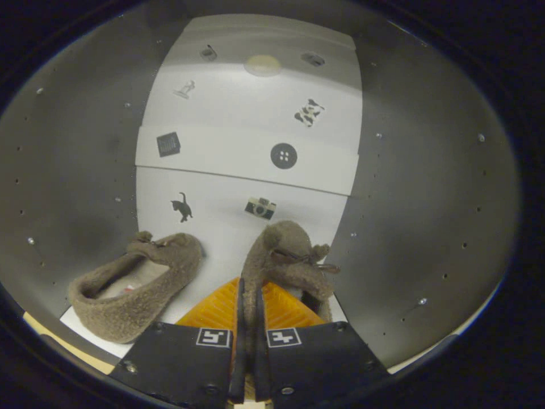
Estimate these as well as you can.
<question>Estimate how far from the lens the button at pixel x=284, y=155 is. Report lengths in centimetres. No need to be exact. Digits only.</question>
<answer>24</answer>
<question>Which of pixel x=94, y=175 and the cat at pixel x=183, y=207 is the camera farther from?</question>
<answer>cat at pixel x=183, y=207</answer>
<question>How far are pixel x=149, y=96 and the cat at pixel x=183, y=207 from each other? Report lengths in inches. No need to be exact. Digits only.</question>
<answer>9</answer>
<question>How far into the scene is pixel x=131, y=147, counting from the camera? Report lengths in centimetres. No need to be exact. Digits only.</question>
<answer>20</answer>
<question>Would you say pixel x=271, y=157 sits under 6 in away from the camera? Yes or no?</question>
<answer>No.</answer>
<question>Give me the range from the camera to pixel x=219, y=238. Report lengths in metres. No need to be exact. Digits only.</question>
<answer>0.27</answer>
